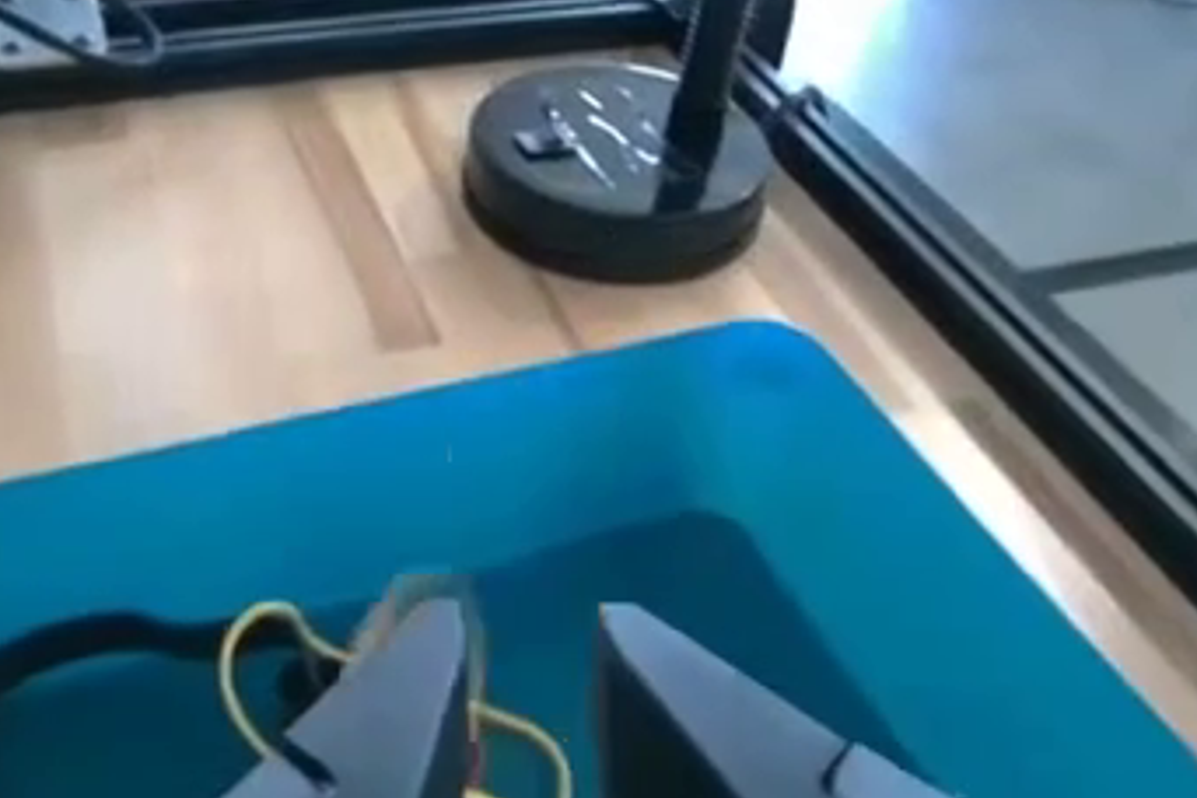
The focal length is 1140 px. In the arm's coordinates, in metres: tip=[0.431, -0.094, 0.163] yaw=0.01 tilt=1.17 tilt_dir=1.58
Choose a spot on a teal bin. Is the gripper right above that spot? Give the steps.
Teal bin: pixel (680, 474)
Where the gripper would land: below the image
Gap right in the image ≈ 0.061 m
Gap up in the image ≈ 0.186 m
Image right, in the arm's axes = (cos(yaw), sin(yaw)) = (cos(0.01), sin(0.01)) = (1.000, 0.010)
Image up, in the arm's axes = (-sin(yaw), cos(yaw)) = (-0.010, 1.000)
Move = gap right × image right + gap up × image up = 0.061 × (1.000, 0.010) + 0.186 × (-0.010, 1.000) = (0.059, 0.187) m
Target = tip + move = (0.431, -0.094) + (0.059, 0.187) = (0.490, 0.093) m
Distance to move = √(0.059² + 0.187²) = 0.196 m
Lined up (within 0.02 m)? 0.196 ≥ 0.02, so no
